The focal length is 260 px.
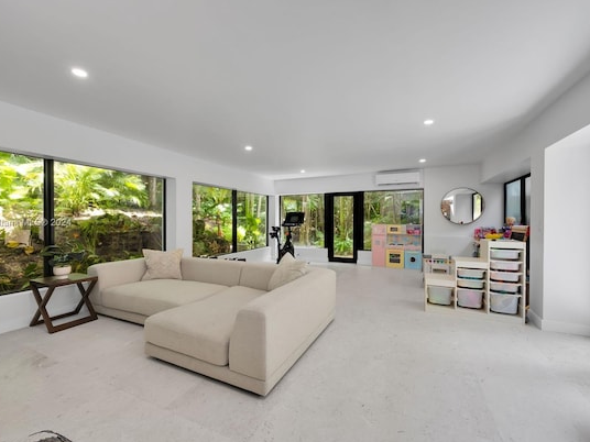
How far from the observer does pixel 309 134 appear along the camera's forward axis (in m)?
3.71

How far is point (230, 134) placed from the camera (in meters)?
3.64

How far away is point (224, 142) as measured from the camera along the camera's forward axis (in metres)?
3.99

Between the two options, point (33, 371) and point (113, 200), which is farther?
point (113, 200)

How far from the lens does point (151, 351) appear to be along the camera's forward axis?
6.93ft

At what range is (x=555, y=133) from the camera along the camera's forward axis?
2.76 m

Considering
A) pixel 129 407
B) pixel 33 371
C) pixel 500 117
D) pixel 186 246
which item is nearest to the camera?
pixel 129 407

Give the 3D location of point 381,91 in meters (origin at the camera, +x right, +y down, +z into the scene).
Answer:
(0.80, -1.22, 2.52)

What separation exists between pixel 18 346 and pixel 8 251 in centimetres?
115

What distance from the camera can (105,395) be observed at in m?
1.72

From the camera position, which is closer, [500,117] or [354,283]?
[500,117]

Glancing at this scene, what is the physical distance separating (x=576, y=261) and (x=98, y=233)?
229 inches

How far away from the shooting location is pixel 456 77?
2.28 meters

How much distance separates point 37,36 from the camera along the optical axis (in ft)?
5.41

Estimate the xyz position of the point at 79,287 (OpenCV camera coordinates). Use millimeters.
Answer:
(-2538, 782, 2942)

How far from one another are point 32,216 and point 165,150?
80.5 inches

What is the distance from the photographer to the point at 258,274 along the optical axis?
3.13 metres

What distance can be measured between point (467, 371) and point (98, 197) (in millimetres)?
4733

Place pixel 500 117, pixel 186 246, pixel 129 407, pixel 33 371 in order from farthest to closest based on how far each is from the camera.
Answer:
pixel 186 246 → pixel 500 117 → pixel 33 371 → pixel 129 407

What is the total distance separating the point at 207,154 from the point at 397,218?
4.87m

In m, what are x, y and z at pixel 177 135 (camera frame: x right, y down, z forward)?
(-1.70, -1.22, 3.69)

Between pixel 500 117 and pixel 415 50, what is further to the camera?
pixel 500 117

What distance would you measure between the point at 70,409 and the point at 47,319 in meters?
1.57
